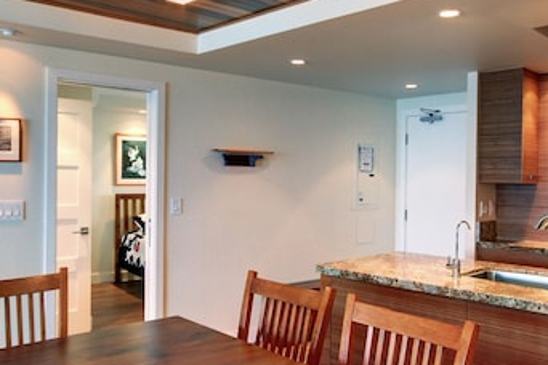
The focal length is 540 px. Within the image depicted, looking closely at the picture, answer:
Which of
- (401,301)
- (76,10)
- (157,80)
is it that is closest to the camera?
(401,301)

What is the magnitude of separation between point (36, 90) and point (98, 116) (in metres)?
3.24

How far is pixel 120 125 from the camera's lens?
6.71 m

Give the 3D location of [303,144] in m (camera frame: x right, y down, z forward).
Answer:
(0.27, -0.34, 4.89)

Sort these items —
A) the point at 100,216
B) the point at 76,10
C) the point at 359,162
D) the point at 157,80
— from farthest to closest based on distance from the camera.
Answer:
the point at 100,216, the point at 359,162, the point at 157,80, the point at 76,10

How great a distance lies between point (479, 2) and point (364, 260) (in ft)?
4.67

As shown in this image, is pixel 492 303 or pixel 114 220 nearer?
pixel 492 303

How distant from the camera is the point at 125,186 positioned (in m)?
6.72

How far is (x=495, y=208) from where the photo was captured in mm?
4318

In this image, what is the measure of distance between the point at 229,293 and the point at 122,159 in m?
2.97

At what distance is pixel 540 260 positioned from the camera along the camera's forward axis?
3.90 metres

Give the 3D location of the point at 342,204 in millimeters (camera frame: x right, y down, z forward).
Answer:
(659, 205, 5230)

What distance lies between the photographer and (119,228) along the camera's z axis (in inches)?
262

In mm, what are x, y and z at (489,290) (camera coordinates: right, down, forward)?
(895, 447, 2251)

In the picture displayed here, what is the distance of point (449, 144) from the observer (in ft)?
17.3

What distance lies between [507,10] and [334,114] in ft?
8.72

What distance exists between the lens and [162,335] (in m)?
2.05

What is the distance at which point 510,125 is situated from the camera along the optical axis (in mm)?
3948

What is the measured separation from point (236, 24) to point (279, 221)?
191cm

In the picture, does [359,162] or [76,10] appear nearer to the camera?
[76,10]

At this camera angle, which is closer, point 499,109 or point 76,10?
point 76,10

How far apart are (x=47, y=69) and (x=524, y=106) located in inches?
130

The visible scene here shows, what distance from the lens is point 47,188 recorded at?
11.3 feet
